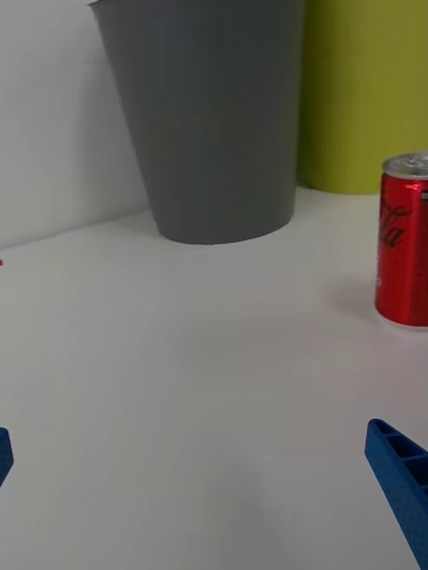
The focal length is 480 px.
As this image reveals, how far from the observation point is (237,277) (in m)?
0.42

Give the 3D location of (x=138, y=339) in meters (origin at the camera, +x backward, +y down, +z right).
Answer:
(-0.351, 0.041, -0.056)

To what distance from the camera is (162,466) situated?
23.9 centimetres

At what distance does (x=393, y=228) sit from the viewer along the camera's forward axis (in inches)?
11.63

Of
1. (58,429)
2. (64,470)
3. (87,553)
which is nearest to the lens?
(87,553)

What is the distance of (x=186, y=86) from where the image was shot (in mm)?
412

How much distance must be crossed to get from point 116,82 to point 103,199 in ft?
0.53

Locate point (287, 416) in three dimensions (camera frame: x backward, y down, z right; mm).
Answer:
(-260, 72, 40)

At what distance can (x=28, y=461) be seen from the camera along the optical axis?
9.94 inches

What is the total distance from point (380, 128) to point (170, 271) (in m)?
0.28

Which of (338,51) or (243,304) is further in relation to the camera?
(338,51)

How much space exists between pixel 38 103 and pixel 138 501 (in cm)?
45.1

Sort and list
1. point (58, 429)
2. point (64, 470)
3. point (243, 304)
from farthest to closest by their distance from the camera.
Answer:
point (243, 304) → point (58, 429) → point (64, 470)

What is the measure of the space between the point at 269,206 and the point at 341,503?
32.7 cm

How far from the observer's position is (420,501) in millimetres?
110

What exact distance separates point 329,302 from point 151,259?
195 mm

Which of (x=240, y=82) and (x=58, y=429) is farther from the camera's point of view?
(x=240, y=82)

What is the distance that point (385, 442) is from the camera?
13.6 cm

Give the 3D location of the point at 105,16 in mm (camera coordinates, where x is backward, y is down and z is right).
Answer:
(-413, -230, -93)

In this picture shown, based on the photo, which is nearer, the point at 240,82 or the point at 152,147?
the point at 240,82

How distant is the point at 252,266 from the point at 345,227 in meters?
0.12

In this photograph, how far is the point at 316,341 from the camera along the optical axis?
322 mm

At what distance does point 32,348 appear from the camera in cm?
36.0
